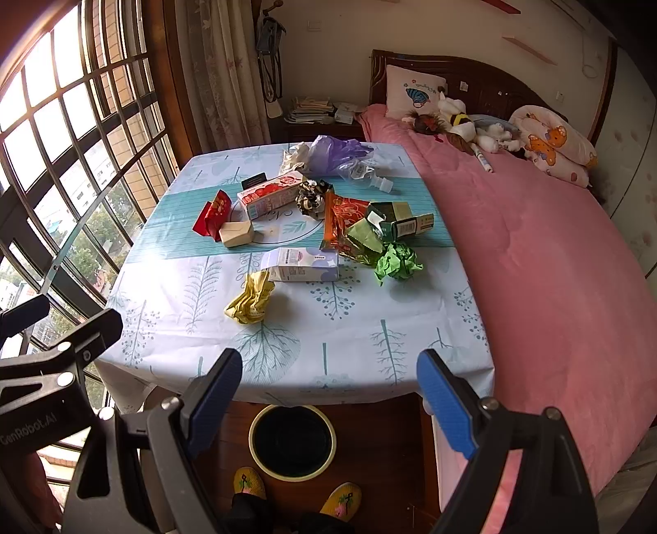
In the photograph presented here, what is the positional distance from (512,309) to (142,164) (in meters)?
1.259

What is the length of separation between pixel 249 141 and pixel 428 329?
124.4 centimetres

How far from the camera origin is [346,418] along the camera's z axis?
817 millimetres

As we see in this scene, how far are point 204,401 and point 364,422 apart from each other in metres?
0.883

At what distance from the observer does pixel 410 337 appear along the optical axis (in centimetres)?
31.6

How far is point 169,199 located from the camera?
1.690 feet

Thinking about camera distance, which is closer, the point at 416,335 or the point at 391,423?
the point at 416,335

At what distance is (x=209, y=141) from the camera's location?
3.168 feet

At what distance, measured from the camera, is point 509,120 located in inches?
46.46

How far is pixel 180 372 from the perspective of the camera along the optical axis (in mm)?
284

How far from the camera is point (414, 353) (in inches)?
11.92

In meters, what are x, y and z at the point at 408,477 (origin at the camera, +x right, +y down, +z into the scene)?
(0.287, 0.704, 0.673)

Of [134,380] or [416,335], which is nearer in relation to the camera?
[416,335]

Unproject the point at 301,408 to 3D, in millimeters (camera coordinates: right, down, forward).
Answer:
(-85, 380, 691)

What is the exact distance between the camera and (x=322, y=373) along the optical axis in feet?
0.954

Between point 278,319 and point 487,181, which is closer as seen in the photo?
point 278,319

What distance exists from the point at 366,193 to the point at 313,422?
706 millimetres

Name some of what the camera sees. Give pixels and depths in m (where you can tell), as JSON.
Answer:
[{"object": "orange wrapper", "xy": [343, 224], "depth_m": 0.387}, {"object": "pink bed", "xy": [534, 254], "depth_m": 0.597}, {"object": "pale purple box", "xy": [302, 265], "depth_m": 0.342}, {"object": "red wrapper", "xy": [212, 213], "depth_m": 0.396}, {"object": "clear bottle", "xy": [370, 176]}, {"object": "purple bag", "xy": [335, 154], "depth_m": 0.474}]
